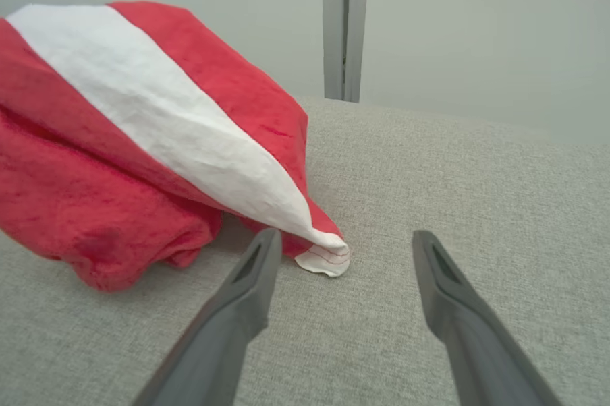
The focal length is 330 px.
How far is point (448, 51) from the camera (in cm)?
58.1
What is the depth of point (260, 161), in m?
0.149
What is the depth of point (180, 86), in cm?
14.1
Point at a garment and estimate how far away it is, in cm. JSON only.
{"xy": [123, 133], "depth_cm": 13.6}
